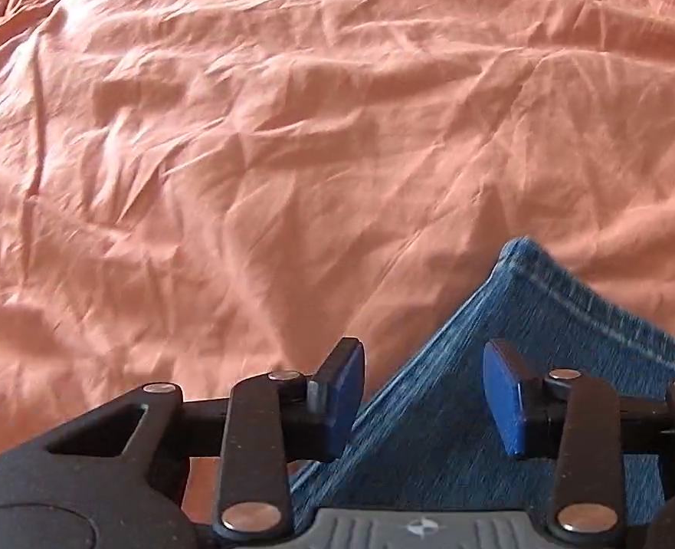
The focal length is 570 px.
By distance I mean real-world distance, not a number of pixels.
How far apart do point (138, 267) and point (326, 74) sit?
165 mm

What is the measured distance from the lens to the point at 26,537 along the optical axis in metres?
0.057

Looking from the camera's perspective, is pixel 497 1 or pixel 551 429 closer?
pixel 551 429

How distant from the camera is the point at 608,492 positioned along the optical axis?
64 mm

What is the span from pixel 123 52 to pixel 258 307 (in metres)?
0.268

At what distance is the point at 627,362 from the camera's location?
231 millimetres

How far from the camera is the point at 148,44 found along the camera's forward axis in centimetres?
40.9

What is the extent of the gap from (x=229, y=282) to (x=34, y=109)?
0.246 metres

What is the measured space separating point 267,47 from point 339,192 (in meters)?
0.145

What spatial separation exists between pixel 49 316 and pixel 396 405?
0.186m

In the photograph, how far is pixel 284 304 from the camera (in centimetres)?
26.6

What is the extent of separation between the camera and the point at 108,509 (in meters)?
0.064

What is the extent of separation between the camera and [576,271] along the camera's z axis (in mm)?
261

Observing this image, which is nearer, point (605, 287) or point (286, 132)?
point (605, 287)

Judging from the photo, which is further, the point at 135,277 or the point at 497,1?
the point at 497,1

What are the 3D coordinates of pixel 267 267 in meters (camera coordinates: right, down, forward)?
(-0.034, -0.003, 0.274)

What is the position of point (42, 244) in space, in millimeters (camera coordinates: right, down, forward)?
(-173, -13, 304)

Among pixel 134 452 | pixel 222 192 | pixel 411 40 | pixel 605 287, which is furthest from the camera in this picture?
pixel 411 40

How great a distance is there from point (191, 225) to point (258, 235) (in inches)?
1.68

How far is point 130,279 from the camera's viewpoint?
0.290 meters

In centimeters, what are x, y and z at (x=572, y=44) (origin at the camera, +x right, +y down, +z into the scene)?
(15.2, -15.0, 33.3)

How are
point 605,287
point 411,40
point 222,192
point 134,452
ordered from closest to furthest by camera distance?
1. point 134,452
2. point 605,287
3. point 222,192
4. point 411,40

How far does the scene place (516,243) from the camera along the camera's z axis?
24.9 centimetres
